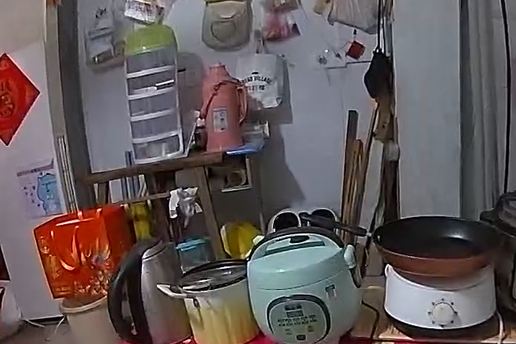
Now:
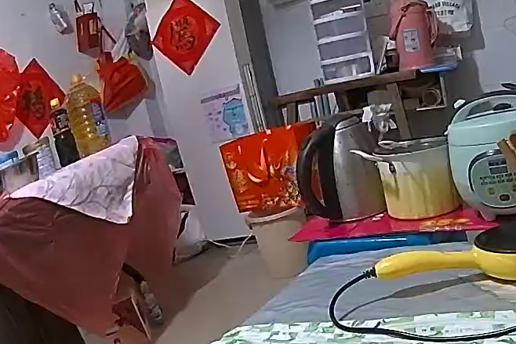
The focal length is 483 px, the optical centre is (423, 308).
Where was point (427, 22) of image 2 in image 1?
[238, 100]
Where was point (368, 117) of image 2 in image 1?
[174, 203]
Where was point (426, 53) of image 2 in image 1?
[234, 133]
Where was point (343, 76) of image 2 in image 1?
[153, 155]
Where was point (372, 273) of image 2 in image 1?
out of view
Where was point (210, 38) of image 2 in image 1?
[29, 106]
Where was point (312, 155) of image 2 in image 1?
[122, 283]
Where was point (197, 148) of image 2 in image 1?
[12, 222]
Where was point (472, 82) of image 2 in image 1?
[277, 159]
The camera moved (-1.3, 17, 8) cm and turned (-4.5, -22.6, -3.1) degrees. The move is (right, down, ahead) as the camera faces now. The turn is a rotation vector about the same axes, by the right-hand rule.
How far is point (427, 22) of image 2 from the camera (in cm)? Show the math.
Match in image 1: (238, 100)
Lens distortion: too large to triangulate
Estimated depth: about 177.6 cm
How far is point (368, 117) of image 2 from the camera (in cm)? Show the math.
Match in image 1: (174, 203)
Lens distortion: too large to triangulate
Estimated depth: about 185.6 cm
